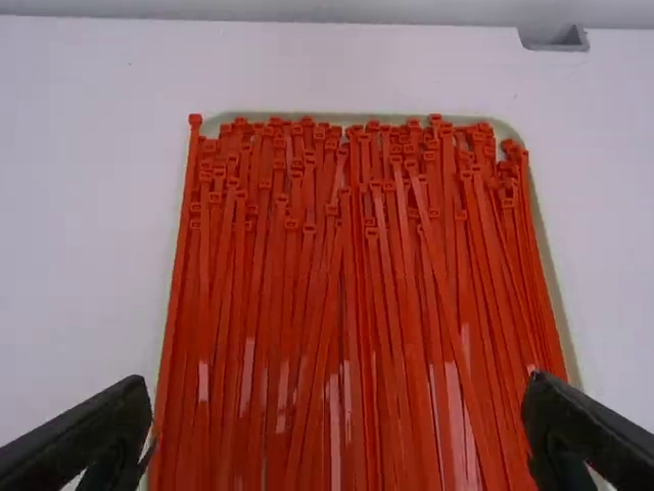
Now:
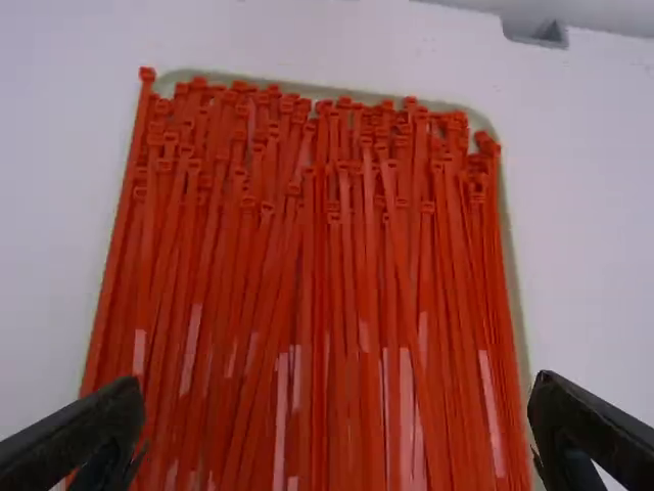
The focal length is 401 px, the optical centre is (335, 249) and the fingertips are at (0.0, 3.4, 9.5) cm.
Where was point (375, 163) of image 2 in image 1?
[406, 179]
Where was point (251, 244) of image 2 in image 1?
[297, 264]
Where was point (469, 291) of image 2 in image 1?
[509, 293]
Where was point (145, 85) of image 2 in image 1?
[194, 129]
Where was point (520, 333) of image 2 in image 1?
[565, 333]
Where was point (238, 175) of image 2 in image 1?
[280, 201]
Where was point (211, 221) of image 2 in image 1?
[259, 245]
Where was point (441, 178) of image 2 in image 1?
[471, 187]
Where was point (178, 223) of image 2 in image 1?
[230, 249]
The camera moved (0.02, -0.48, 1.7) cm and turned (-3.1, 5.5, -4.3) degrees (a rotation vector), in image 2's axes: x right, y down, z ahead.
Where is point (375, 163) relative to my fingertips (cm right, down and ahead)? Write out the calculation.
Same point in image 1: (406, 179)
Lens distortion: small
Corrected for the turn = (406, 179) rotated by (3.1, -5.5, 4.3) degrees = (373, 162)
Disparity in x = 373 - 375 = -2 px, too small to triangulate
Estimated depth ≈ 27.9 cm
Right of the camera = (x - centre x) * depth / focal length = (375 - 335) * 27.9 / 401 = 2.8 cm
Down from the camera = (y - centre y) * depth / focal length = (163 - 249) * 27.9 / 401 = -6.0 cm
From the fingertips = (right, down, depth) - fingertips = (2.8, -6.0, 27.9) - (0.0, 3.4, 9.5) = (2.8, -9.4, 18.4) cm
If I closed now, would that point be between the fingertips? no
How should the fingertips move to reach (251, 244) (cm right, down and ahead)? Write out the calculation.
Same point in image 1: (297, 264)
Lens distortion: small
Corrected for the turn = (297, 264) rotated by (3.1, -5.5, 4.3) degrees = (258, 238)
Disparity in x = 258 - 251 = 7 px, too small to triangulate
Estimated depth ≈ 24.9 cm
Right of the camera = (x - centre x) * depth / focal length = (251 - 335) * 24.9 / 401 = -5.2 cm
Down from the camera = (y - centre y) * depth / focal length = (244 - 249) * 24.9 / 401 = -0.3 cm
From the fingertips = (right, down, depth) - fingertips = (-5.2, -0.3, 24.9) - (0.0, 3.4, 9.5) = (-5.2, -3.7, 15.4) cm
If I closed now, would that point be between the fingertips? no
